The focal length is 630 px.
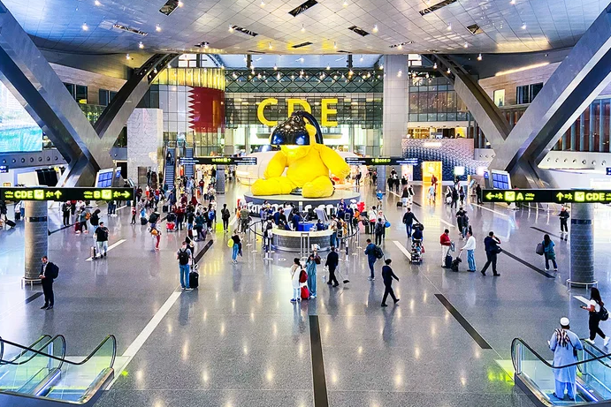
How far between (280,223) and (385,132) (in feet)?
126

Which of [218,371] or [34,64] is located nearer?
[218,371]

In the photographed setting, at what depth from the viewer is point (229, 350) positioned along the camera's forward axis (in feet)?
33.2

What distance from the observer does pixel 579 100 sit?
2636cm

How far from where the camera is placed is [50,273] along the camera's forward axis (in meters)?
12.6

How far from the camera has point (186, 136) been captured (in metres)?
62.8

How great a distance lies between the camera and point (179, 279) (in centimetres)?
1577

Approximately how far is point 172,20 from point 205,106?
36.4 meters

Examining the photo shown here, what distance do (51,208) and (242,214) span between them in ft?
50.8

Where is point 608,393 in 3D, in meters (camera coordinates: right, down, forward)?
(3.41, 2.14, 7.03)

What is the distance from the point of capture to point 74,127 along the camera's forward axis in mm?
29141

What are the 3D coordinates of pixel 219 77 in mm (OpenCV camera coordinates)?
(-9395, -13847, 68708)

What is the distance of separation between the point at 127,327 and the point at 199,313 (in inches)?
60.1

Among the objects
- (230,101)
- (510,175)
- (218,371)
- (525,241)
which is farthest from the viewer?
(230,101)

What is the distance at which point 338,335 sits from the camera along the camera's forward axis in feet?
36.2

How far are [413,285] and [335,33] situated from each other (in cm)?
2045

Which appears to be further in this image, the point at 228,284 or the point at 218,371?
the point at 228,284

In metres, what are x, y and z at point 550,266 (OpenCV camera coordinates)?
(6.87, 1.76, 17.57)

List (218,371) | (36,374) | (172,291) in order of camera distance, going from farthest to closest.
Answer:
1. (172,291)
2. (218,371)
3. (36,374)

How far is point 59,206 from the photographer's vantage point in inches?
1364

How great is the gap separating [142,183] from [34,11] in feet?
58.7

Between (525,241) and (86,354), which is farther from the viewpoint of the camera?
(525,241)

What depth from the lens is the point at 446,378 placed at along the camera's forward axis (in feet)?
29.3
